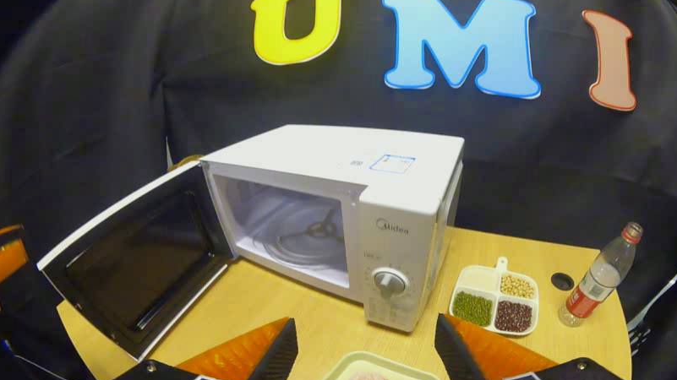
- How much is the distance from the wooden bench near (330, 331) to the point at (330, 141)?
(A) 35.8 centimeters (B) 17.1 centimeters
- A
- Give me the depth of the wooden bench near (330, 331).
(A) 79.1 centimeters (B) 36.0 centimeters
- B
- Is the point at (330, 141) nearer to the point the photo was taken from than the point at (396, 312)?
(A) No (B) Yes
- A
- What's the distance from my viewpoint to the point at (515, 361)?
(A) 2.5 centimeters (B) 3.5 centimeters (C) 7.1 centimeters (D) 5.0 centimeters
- C
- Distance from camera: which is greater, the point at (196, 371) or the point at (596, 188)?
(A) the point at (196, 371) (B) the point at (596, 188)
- B
